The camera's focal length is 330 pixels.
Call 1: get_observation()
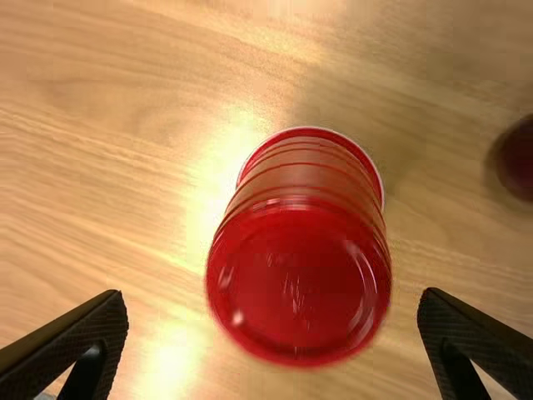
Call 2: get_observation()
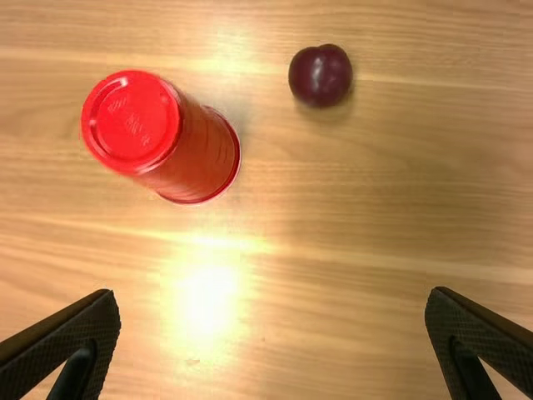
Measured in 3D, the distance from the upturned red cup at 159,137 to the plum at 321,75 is 13.8 cm.
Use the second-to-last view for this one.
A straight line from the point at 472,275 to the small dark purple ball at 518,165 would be 8.1 cm long.
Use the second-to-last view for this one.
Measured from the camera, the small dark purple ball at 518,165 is 16.7 cm away.
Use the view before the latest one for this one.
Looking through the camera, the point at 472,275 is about 21.2 cm away.
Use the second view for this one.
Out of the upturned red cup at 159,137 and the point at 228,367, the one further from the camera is the point at 228,367.
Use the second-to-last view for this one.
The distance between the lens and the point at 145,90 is 20.9 cm.
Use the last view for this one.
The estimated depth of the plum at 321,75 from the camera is 25.6 cm.
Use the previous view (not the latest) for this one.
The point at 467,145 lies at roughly 19.1 cm from the camera.
